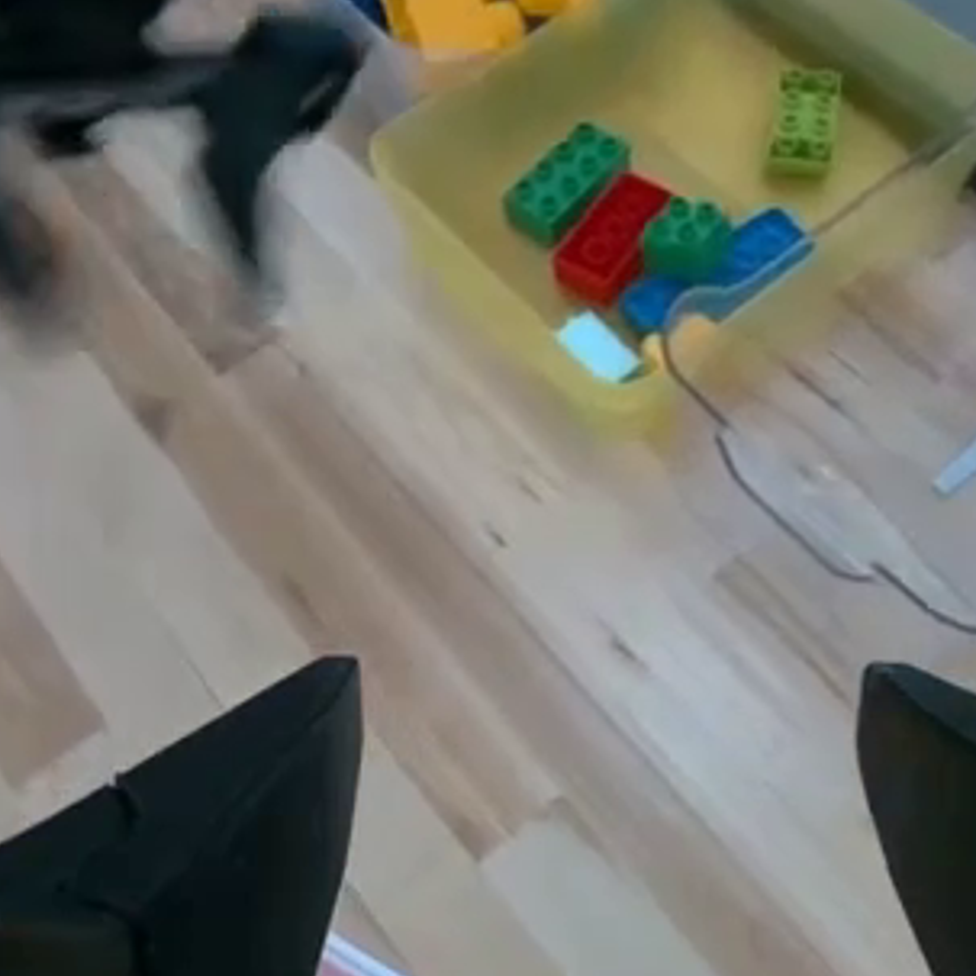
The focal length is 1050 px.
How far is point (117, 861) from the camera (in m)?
0.063
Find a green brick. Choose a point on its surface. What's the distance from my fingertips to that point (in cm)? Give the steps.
Where the fingertips would meet: pixel (618, 700), depth ≈ 10.9 cm
Green brick: pixel (584, 162), depth ≈ 53.0 cm
Forward = object depth - fingertip depth = 53.0 - 10.9 = 42.1 cm
Right of the fingertips ≈ 2.4 cm
Down from the fingertips ≈ -20.1 cm
Total distance = √(forward² + right² + down²) = √(42.1² + 2.4² + (-20.1)²) = 46.7 cm
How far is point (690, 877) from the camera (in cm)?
40.6
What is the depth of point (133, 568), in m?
0.476
